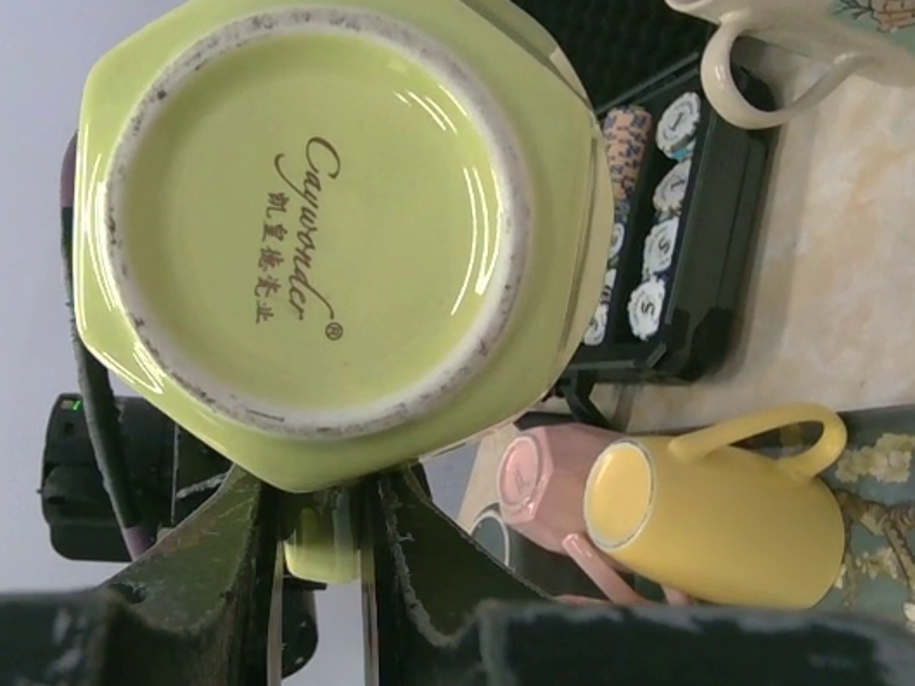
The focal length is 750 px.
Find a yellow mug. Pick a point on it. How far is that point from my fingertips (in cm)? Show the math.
Where the fingertips would meet: at (331, 447), depth ~ 14.9 cm
Yellow mug: at (715, 515), depth ~ 34.7 cm
Forward = object depth - fingertip depth = 34.7 - 14.9 = 19.8 cm
Right of the fingertips ~ 17.3 cm
Down from the fingertips ~ 6.0 cm
Straight-line distance = sqrt(forward**2 + right**2 + down**2) = sqrt(19.8**2 + 17.3**2 + 6.0**2) = 27.0 cm
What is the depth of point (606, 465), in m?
0.382
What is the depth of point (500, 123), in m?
0.084
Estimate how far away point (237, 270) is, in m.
0.088
